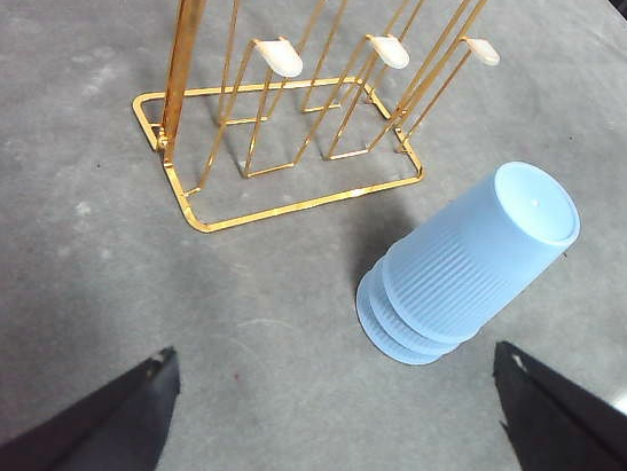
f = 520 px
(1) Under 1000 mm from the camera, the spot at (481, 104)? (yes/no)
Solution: Yes
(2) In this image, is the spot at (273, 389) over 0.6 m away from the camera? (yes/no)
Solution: No
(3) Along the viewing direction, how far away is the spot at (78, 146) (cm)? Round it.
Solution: That's 38 cm.
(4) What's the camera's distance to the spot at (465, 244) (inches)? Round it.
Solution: It's about 11 in away.
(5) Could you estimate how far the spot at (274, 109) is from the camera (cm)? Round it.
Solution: It's roughly 47 cm from the lens.
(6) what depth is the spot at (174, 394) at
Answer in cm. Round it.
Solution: Estimated at 12 cm.
